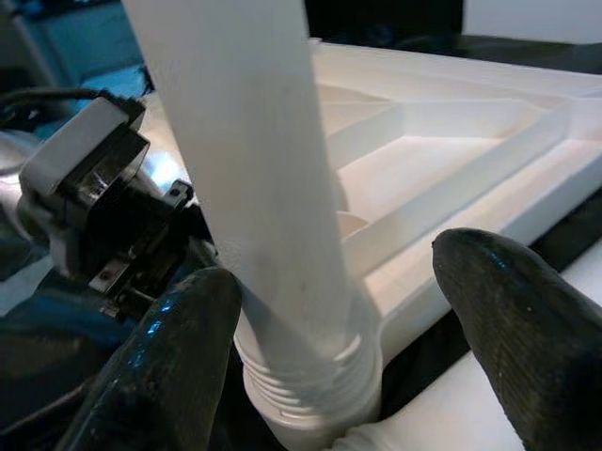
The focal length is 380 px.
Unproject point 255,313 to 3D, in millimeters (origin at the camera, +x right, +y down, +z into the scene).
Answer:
(-13, 25, 103)

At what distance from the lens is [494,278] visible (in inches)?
2.90

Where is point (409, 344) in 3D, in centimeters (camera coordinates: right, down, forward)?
(4.9, 5.5, 17.3)

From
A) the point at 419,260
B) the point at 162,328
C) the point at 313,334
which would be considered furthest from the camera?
the point at 419,260

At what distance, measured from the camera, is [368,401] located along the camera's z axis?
132 mm

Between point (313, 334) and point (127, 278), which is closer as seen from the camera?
point (313, 334)

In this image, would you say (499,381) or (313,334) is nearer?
(499,381)

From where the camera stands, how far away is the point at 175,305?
7.3cm

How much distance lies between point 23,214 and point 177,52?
17.0 centimetres

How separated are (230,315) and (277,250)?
0.018 m

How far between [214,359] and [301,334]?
0.119 ft

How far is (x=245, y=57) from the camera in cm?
7.1

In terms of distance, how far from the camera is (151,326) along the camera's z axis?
0.222ft

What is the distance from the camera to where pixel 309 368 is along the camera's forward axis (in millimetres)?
116

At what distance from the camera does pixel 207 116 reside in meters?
0.076

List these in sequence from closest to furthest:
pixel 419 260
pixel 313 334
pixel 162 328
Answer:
pixel 162 328 → pixel 313 334 → pixel 419 260

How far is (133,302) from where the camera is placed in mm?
201

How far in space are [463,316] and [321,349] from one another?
1.72 inches

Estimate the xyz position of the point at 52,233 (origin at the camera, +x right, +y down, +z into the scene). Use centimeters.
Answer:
(-12.3, 0.5, 18.8)

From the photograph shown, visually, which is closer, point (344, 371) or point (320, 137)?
point (320, 137)

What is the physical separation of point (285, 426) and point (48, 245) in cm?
16.2

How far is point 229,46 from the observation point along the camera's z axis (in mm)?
70

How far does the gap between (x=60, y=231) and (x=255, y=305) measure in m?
0.136
